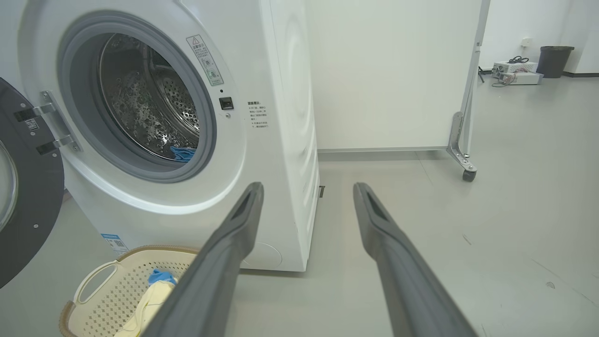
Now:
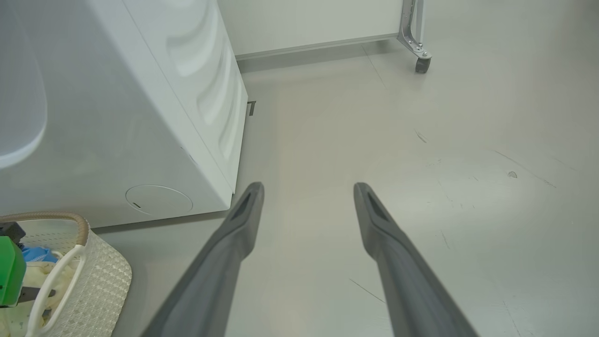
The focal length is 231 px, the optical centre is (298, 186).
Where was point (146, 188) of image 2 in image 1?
[257, 246]
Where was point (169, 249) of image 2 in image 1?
[256, 295]
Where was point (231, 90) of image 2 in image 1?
[314, 180]
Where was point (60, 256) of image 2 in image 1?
[178, 284]
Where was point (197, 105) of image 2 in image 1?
[302, 195]
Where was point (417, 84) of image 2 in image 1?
[463, 190]
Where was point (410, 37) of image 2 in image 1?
[457, 150]
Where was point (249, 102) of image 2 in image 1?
[320, 186]
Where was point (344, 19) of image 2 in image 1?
[402, 134]
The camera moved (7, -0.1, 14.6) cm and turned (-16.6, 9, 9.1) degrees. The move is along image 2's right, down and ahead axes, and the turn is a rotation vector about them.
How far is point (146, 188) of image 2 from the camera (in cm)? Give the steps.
Match in image 1: (257, 246)
Lens distortion: small
With the camera's turn undone = (257, 246) rotated by (16.6, -9, -9.1) degrees = (225, 187)
Disparity in x = 225 - 146 = 79 px
Pixels from centre = 225 - 298 = -73 px
Depth = (focal length * move right - pixels from centre * move ahead) / disparity = (231 * 7 - (-73) * 14.6) / 79 = (1617 - (-1065.8)) / 79 = 2682.8 / 79 = 34.0 cm
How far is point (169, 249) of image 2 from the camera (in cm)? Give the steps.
Match in image 1: (256, 295)
Lens distortion: small
With the camera's turn undone = (256, 295) rotated by (16.6, -9, -9.1) degrees = (235, 231)
Disparity in x = 235 - 169 = 66 px
Pixels from centre = 235 - 298 = -63 px
Depth = (focal length * move right - pixels from centre * move ahead) / disparity = (231 * 7 - (-63) * 14.6) / 66 = (1617 - (-919.8)) / 66 = 2536.8 / 66 = 38.4 cm
